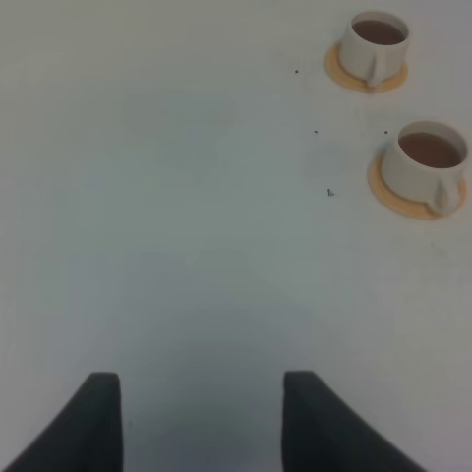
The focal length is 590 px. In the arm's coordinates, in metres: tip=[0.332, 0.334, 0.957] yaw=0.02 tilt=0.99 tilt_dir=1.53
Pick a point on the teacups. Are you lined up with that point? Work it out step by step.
Teacups: pixel (378, 44)
Where the gripper would land, going straight down: below the picture
Gap right in the picture ≈ 0.150 m
Gap up in the picture ≈ 0.317 m
Picture right, in the arm's axes = (cos(yaw), sin(yaw)) = (cos(0.02), sin(0.02)) = (1.000, 0.020)
Picture up, in the arm's axes = (-sin(yaw), cos(yaw)) = (-0.020, 1.000)
Move = gap right × picture right + gap up × picture up = 0.150 × (1.000, 0.020) + 0.317 × (-0.020, 1.000) = (0.144, 0.320) m
Target = tip + move = (0.332, 0.334) + (0.144, 0.320) = (0.476, 0.654) m
Length of the move = √(0.144² + 0.320²) = 0.351 m
Lined up (within 0.02 m)? 0.351 ≥ 0.02, so no
